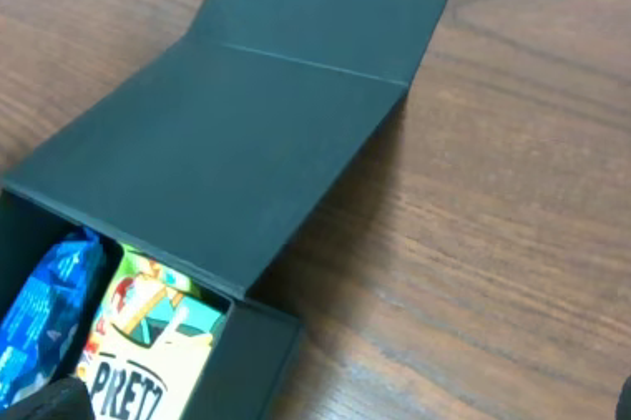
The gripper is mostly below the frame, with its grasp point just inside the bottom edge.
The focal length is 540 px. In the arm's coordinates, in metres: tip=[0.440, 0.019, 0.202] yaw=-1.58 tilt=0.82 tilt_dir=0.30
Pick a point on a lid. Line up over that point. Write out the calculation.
Lid: pixel (195, 166)
Where the gripper would land: (473, 417)
Gap right in the image: about -0.149 m
Gap up in the image: about 0.140 m
Image right, in the arm's axes = (cos(yaw), sin(yaw)) = (cos(-1.58), sin(-1.58)) = (-0.009, -1.000)
Image up, in the arm's axes = (-sin(yaw), cos(yaw)) = (1.000, -0.009)
Move = gap right * image right + gap up * image up = -0.149 * (-0.009, -1.000) + 0.140 * (1.000, -0.009) = (0.141, 0.148) m
New position = tip + move = (0.440, 0.019) + (0.141, 0.148) = (0.581, 0.167) m
Length of the move = sqrt(0.141^2 + 0.148^2) = 0.204 m
Lined up to begin with (within 0.02 m)? 0.204 >= 0.02, so no
